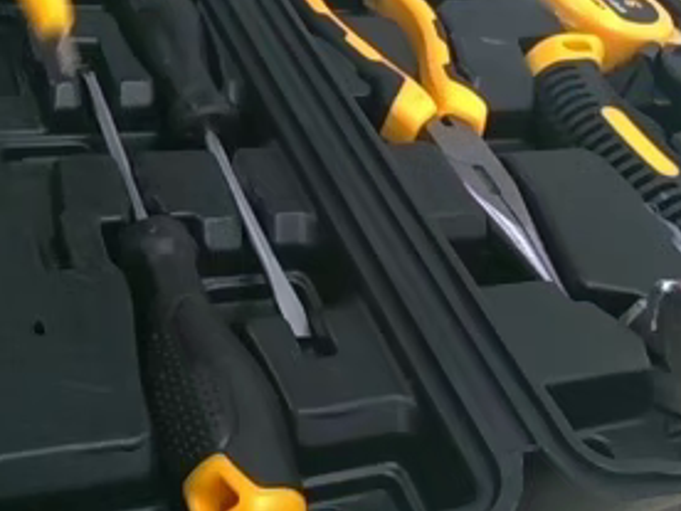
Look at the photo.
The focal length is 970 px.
What's the depth to the point at column 107, row 504 (cm)?
=> 18.4
What's the depth to the point at column 396, row 228 (cm)?
=> 24.2
What's the depth to the point at column 319, row 28 (cm)?
=> 30.3
What's the depth to the point at column 660, row 267 (cm)?
=> 26.2
